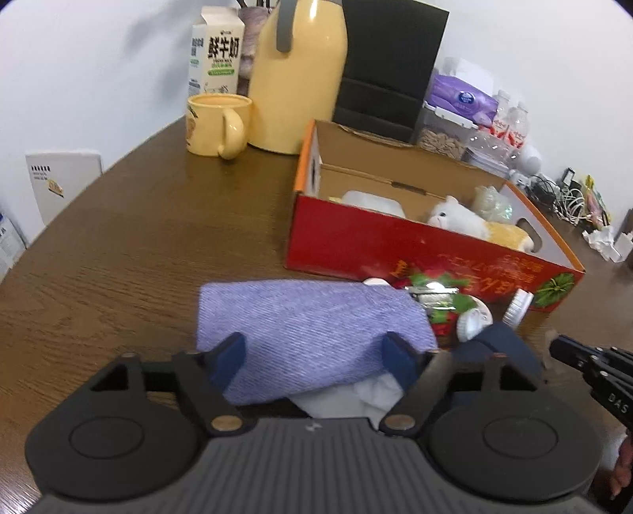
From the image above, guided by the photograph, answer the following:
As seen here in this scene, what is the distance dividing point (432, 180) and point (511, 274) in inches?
8.99

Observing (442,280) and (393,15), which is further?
(393,15)

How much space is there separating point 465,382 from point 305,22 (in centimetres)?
42.5

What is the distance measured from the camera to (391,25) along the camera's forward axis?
391mm

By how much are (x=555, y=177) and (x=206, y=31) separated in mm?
962

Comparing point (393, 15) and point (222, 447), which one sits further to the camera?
point (393, 15)

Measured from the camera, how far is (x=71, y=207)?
0.249 m

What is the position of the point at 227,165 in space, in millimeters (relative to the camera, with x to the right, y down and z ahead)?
(-117, -133, 371)

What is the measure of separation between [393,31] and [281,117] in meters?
0.283

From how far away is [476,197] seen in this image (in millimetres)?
388

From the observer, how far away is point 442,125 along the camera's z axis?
0.491m

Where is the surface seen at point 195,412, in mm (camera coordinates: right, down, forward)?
(-30, 38, 64)

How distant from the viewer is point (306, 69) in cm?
34.3

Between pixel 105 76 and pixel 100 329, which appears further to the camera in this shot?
pixel 105 76

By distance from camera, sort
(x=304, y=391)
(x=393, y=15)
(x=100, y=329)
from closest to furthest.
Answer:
1. (x=304, y=391)
2. (x=100, y=329)
3. (x=393, y=15)

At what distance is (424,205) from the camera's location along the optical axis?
39.5 centimetres

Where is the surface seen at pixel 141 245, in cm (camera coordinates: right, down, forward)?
(-15.4, -1.7, 23.1)

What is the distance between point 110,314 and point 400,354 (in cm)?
19.3

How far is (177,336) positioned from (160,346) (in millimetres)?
14

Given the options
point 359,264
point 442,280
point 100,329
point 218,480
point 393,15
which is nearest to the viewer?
point 218,480

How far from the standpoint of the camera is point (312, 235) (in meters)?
0.216

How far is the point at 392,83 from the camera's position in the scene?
1.528ft

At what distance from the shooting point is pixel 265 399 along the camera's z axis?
0.140m
